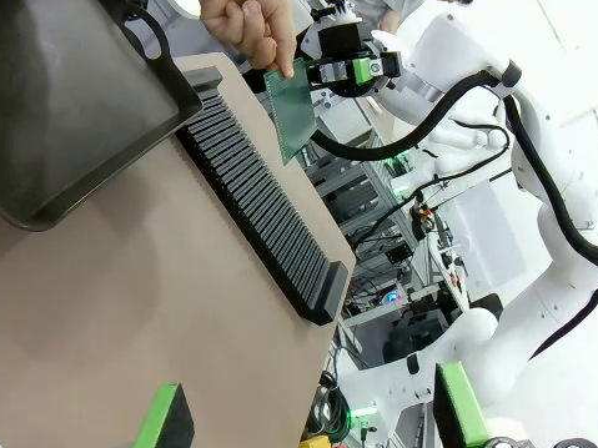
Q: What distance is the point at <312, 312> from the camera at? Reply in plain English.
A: Judging by eye, the point at <312, 312> is 75.8 cm from the camera.
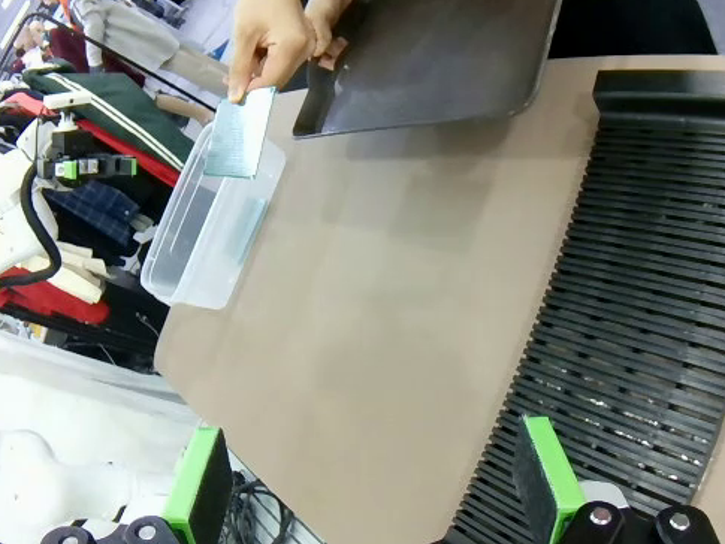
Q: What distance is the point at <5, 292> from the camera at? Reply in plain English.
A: Judging by eye, the point at <5, 292> is 179.7 cm from the camera.
